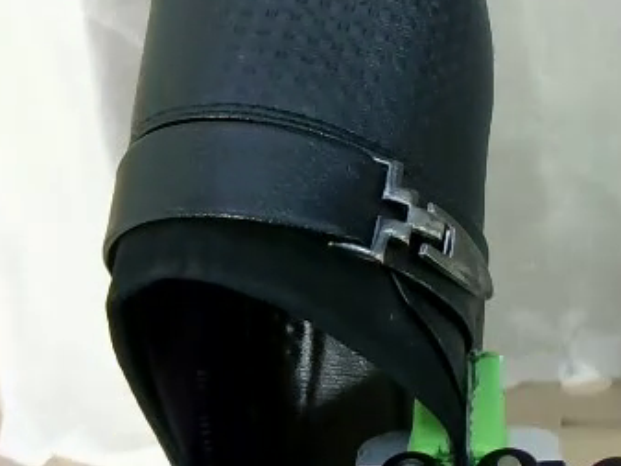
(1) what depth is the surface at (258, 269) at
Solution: 102 millimeters
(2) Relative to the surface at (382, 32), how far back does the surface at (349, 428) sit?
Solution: 31 millimeters
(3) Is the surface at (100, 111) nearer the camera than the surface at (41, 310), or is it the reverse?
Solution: the surface at (100, 111)
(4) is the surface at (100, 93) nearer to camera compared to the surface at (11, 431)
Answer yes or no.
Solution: yes
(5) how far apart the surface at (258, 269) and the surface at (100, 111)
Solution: 162 millimeters
